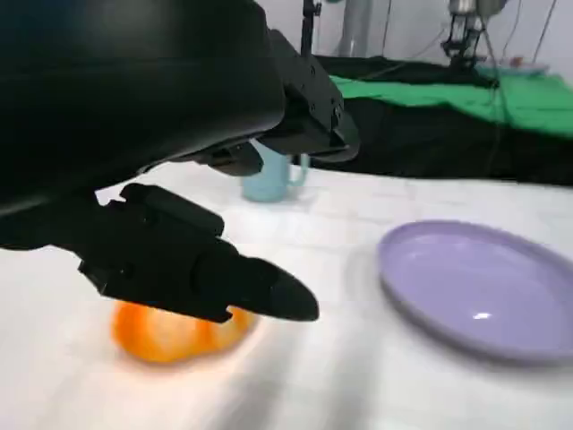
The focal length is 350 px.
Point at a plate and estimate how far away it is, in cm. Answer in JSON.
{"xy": [483, 287], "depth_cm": 34.6}
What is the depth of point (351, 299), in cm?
33.0
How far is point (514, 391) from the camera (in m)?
0.25
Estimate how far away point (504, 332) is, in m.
0.29
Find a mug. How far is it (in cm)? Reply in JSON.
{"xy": [273, 179], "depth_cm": 49.0}
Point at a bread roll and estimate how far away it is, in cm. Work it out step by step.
Location: (175, 331)
Endpoints: (111, 332), (243, 338)
Span in the image = sqrt((243 - 111)^2 + (338 - 332)^2) = 132 px
Physical span: about 10.0 cm
Depth = focal length * physical span / span in the image = 350 * 10.0 / 132 = 26.5 cm
